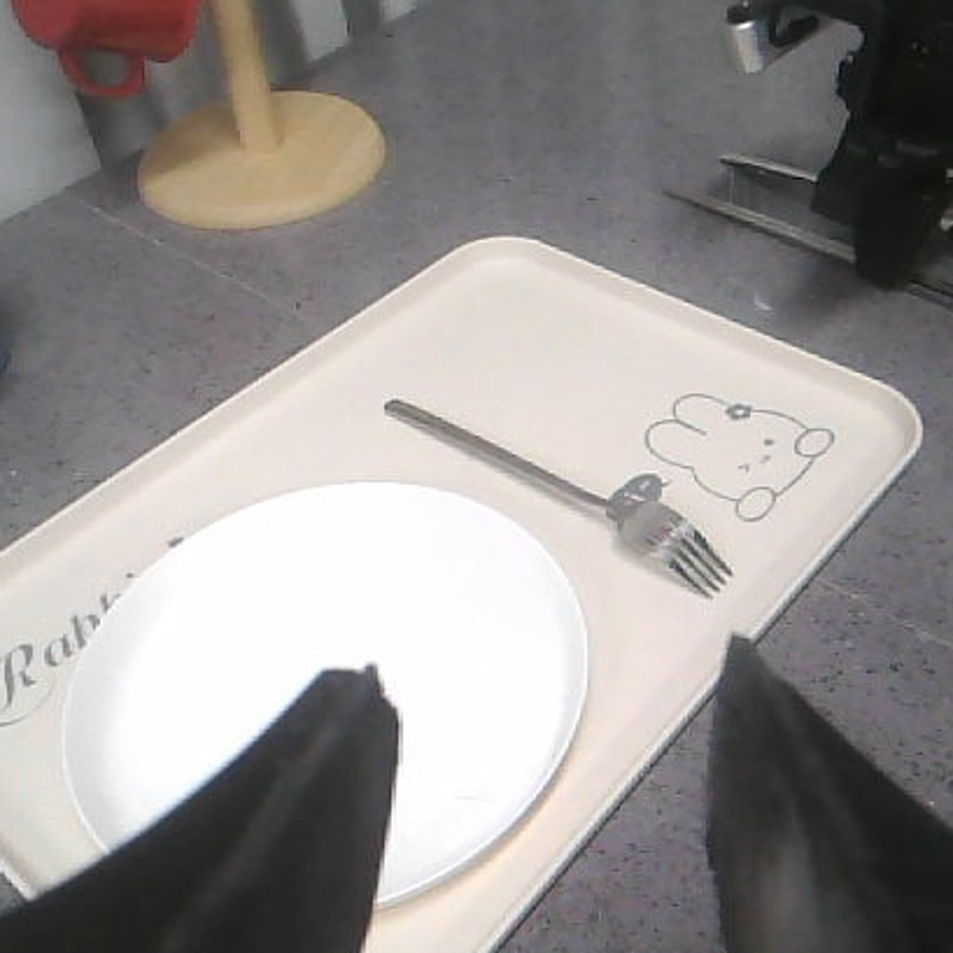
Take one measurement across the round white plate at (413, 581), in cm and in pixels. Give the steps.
Physical span ≈ 17.9 cm
Edge pixels: (97, 633), (574, 730)
Span in pixels = √((574 - 97)² + (730 - 633)²) = 487 px
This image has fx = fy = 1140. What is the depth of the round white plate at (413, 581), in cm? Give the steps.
Distance from the camera = focal length · physical span / span in pixels = 1140 · 17.9 / 487 = 41.9 cm
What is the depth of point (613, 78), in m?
0.764
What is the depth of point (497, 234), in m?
0.638
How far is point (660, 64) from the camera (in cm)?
77.7
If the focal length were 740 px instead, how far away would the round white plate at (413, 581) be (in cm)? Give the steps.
Distance from the camera = focal length · physical span / span in pixels = 740 · 17.9 / 487 = 27.2 cm
